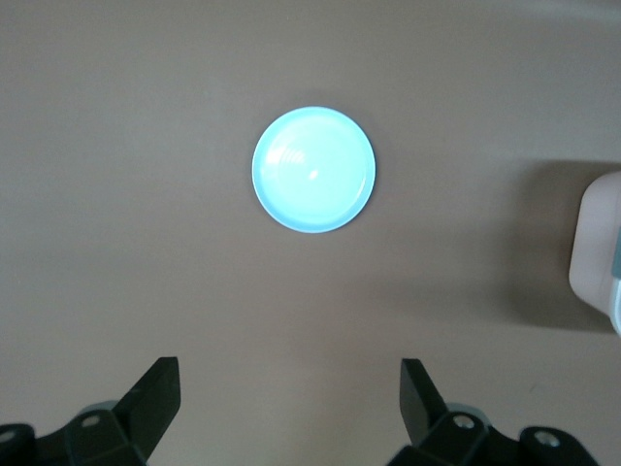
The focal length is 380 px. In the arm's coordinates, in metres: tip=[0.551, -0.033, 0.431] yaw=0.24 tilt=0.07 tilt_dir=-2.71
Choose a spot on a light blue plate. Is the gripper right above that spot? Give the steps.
Light blue plate: at (313, 162)
Going straight down, the gripper lands at: (327, 248)
Gap right in the picture ≈ -0.019 m
Gap up in the picture ≈ 0.133 m
Picture right, in the arm's axes = (cos(yaw), sin(yaw)) = (cos(0.24), sin(0.24)) = (0.971, 0.238)
Picture up, in the arm's axes = (-sin(yaw), cos(yaw)) = (-0.238, 0.971)
Move = gap right × picture right + gap up × picture up = -0.019 × (0.971, 0.238) + 0.133 × (-0.238, 0.971) = (-0.050, 0.125) m
Target = tip + move = (0.551, -0.033) + (-0.050, 0.125) = (0.501, 0.092) m
Distance to move = √((-0.050)² + 0.125²) = 0.135 m
Lined up (within 0.02 m)? 0.135 ≥ 0.02, so no
